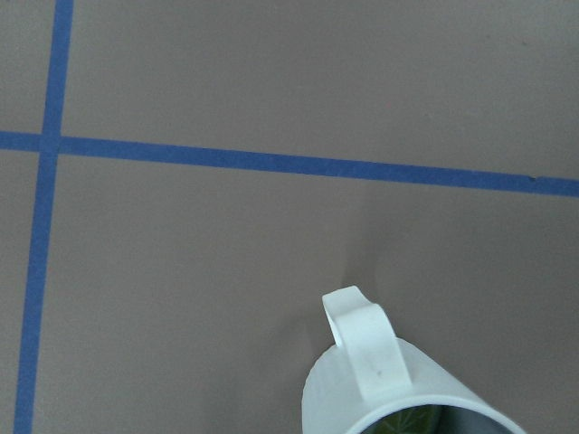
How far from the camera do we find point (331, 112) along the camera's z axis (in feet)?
0.76

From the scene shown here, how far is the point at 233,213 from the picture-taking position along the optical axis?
0.752ft

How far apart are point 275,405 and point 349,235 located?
0.10 meters

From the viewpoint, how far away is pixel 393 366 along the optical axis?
147 mm

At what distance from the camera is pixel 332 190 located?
231 millimetres

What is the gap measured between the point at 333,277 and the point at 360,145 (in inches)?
2.91

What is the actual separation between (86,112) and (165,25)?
6.4cm

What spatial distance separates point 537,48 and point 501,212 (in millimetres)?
95

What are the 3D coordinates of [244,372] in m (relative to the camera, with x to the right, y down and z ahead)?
(-0.024, 0.082, 0.227)

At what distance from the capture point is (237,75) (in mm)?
231

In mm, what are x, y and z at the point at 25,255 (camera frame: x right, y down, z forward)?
(-142, 19, 226)

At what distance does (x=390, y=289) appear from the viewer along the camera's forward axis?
0.754ft

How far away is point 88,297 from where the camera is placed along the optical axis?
22.7 cm

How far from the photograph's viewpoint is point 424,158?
232 millimetres

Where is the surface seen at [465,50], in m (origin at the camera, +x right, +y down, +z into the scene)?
(0.098, -0.094, 0.234)

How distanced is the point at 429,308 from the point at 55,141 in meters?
0.22

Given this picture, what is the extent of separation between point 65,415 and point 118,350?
4.5cm

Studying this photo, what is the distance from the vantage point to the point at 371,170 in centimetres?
23.1
